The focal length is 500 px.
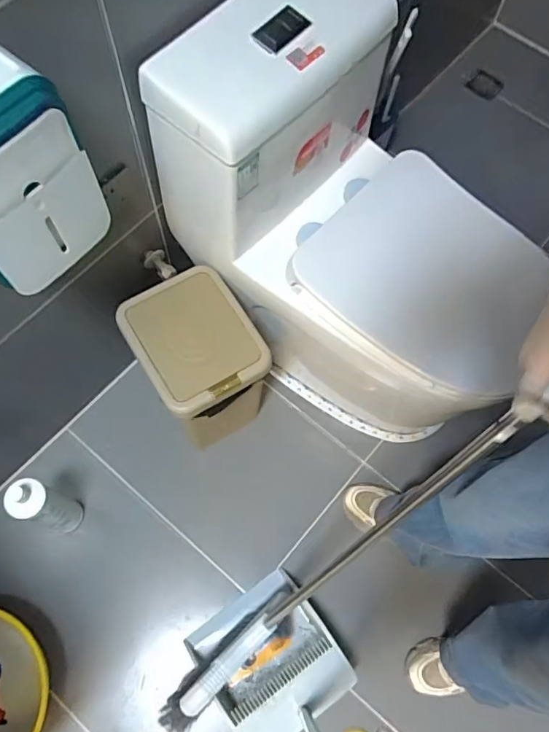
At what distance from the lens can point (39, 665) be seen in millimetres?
890

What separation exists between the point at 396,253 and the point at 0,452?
94.6cm

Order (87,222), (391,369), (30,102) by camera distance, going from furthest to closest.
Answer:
(391,369)
(87,222)
(30,102)

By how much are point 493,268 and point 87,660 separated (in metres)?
1.101

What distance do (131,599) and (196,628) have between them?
15.1cm

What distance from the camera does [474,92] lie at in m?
1.751

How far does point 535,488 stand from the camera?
58.2 centimetres

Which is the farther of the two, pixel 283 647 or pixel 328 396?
pixel 328 396

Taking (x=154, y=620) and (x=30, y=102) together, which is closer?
(x=30, y=102)

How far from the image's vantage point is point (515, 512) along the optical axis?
61.2cm

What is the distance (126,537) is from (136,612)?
0.164 m

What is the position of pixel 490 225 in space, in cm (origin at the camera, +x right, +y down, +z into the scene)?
(40.3, -25.1, 99.8)

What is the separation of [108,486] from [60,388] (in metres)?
0.249

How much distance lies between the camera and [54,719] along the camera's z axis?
91.6 cm

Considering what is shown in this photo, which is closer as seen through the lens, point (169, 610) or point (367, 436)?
point (169, 610)

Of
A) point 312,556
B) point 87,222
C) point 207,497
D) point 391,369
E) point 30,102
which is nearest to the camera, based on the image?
point 30,102

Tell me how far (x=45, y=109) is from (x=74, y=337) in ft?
2.036

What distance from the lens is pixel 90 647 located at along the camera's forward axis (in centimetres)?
95.2

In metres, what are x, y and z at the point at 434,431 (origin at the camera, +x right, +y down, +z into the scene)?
(0.374, 0.166, 1.187)

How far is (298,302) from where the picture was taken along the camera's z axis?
35.95 inches

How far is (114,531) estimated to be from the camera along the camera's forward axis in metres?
1.091

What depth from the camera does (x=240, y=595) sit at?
1.041 m

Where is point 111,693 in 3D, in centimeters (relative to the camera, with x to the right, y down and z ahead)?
(-32.7, 66.4, 93.2)
